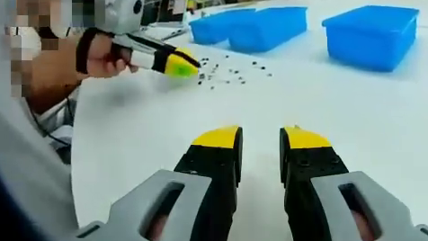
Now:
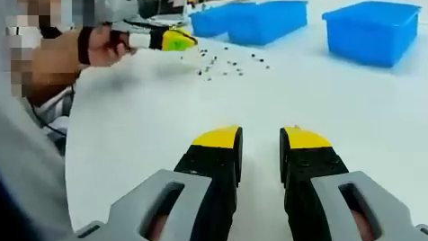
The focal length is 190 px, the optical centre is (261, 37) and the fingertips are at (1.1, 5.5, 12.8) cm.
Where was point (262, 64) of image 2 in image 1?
[264, 71]
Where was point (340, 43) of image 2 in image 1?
[340, 49]
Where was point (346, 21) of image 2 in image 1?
[346, 27]
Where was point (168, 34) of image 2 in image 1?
[172, 57]
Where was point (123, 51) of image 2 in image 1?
[122, 67]
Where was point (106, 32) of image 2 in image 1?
[107, 43]
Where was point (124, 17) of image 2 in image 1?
[128, 31]
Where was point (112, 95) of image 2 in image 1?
[115, 104]
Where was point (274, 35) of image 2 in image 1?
[274, 42]
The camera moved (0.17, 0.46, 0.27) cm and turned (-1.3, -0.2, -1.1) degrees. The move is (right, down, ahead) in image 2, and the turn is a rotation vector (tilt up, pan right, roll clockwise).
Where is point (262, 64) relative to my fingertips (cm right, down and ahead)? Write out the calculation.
In image 1: (264, 71)
Lens distortion: small
Without the rotation = (264, 71) rotated by (1.3, 0.2, 1.1) degrees = (264, 67)
Shift in y = 67 - 64 = 3 px, too small to triangulate
Estimated depth ≈ 26.6 cm
Right of the camera = (x - centre x) · depth / focal length = (262 - 261) · 26.6 / 190 = 0.1 cm
Down from the camera = (y - centre y) · depth / focal length = (64 - 37) · 26.6 / 190 = 3.8 cm
Offset = (right, down, depth) - fingertips = (0.1, 3.8, 26.6) - (1.1, 5.5, 12.8) = (-1.0, -1.7, 13.8) cm
Would the fingertips close on that exact spot? no
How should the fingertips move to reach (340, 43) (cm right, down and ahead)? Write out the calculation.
In image 1: (340, 49)
Lens distortion: small
Without the rotation = (340, 49) rotated by (1.3, 0.2, 1.1) degrees = (340, 46)
Shift in y = 46 - 43 = 3 px, too small to triangulate
Estimated depth ≈ 25.0 cm
Right of the camera ≈ 11.1 cm
Down from the camera ≈ 0.8 cm
Offset = (right, down, depth) - fingertips = (11.1, 0.8, 25.0) - (1.1, 5.5, 12.8) = (10.0, -4.7, 12.2) cm
Would the fingertips close on that exact spot? no
